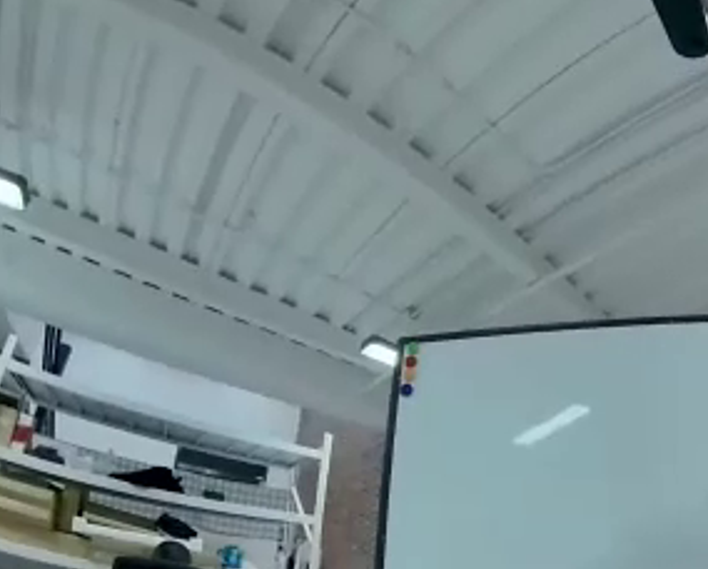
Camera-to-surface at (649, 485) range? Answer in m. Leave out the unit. 0.44
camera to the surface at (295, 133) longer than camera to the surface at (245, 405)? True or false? false
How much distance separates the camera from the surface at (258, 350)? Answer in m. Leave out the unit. 3.11
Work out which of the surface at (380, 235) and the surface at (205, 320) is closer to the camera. surface at (380, 235)
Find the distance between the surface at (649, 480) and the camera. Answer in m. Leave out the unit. 0.44
